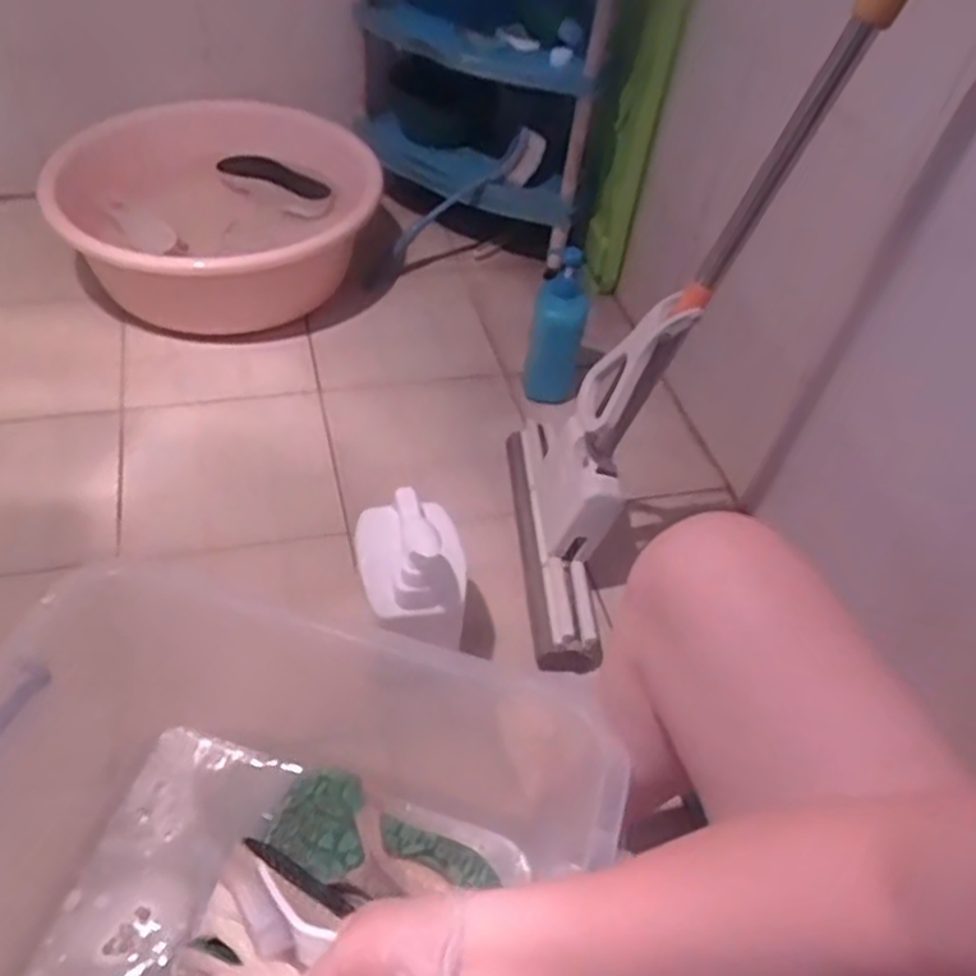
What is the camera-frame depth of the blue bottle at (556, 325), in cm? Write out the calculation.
Opposite edges: (572, 246), (546, 404)
Actual size parallel to the image plane ≈ 23.9 cm
Size in the image = √((572 - 546)² + (404 - 246)²) = 160 px
Focal length ≈ 850 px
Distance from the camera = focal length · actual size / size in the image = 850 · 23.9 / 160 = 127.0 cm
